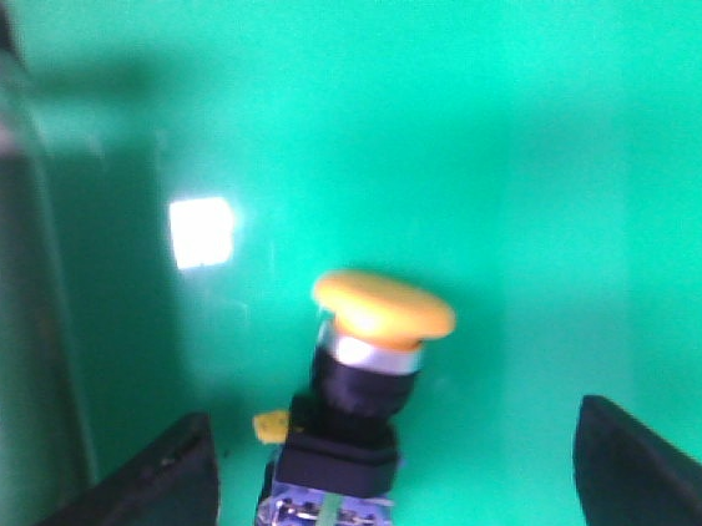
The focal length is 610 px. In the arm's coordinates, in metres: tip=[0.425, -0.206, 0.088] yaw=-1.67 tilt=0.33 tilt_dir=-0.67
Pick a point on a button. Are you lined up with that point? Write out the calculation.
Button: at (358, 413)
Going straight down, the gripper lands at: (377, 400)
Gap right in the picture ≈ -0.005 m
Gap up in the picture ≈ -0.002 m
Picture right, in the arm's axes = (cos(yaw), sin(yaw)) = (cos(-1.67), sin(-1.67)) = (-0.099, -0.995)
Picture up, in the arm's axes = (-sin(yaw), cos(yaw)) = (0.995, -0.099)
Move = gap right × picture right + gap up × picture up = -0.005 × (-0.099, -0.995) + (-0.002) × (0.995, -0.099) = (-0.001, 0.005) m
Goal = tip + move = (0.425, -0.206) + (-0.001, 0.005) = (0.424, -0.201) m
Length of the move = √((-0.001)² + 0.005²) = 0.005 m
Lined up (within 0.02 m)? 0.005 < 0.02, so yes
